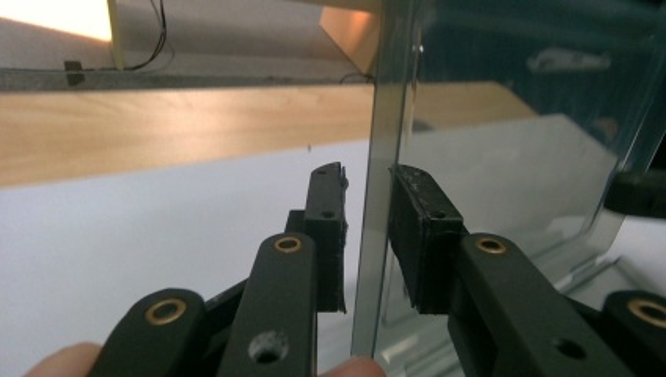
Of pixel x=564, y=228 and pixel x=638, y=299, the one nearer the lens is pixel x=638, y=299.
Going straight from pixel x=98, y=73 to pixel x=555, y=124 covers 153.5 cm.
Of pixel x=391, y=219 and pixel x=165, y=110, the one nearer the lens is pixel x=391, y=219.
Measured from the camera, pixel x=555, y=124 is 17.3 cm away.
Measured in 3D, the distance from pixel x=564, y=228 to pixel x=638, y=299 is 16.8 cm.
